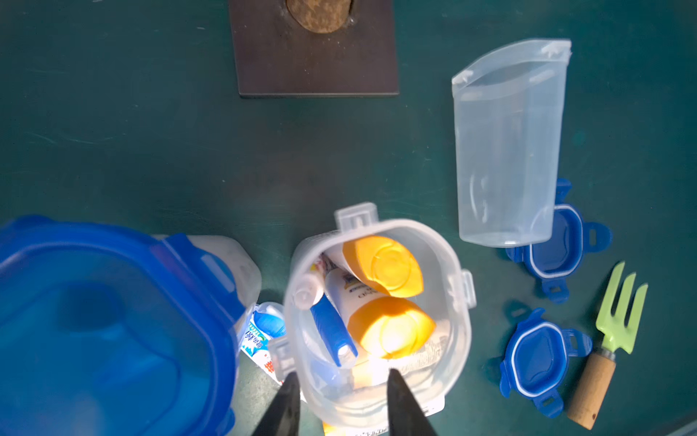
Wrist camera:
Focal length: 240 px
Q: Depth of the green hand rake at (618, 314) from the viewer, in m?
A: 0.303
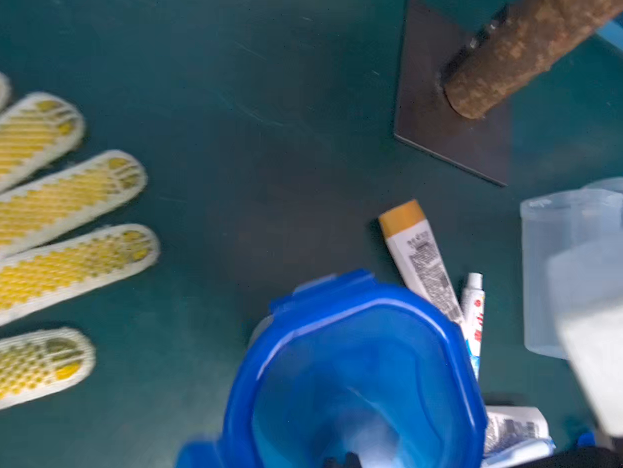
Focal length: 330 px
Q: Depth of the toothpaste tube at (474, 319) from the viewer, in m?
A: 0.276
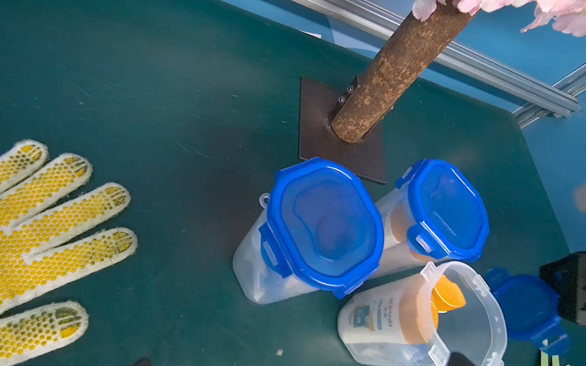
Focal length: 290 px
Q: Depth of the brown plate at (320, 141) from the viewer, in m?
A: 0.403
